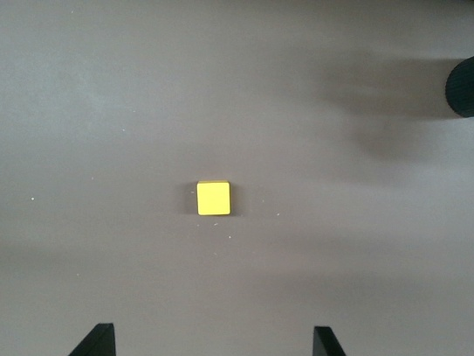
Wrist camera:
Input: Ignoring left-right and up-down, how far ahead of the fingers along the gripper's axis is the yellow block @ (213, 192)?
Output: ~37.3 centimeters
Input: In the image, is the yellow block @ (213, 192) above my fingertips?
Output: yes
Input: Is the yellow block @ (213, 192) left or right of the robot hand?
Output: left
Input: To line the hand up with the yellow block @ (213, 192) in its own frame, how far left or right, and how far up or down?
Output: left by 2.6 centimeters; up by 4.6 centimeters
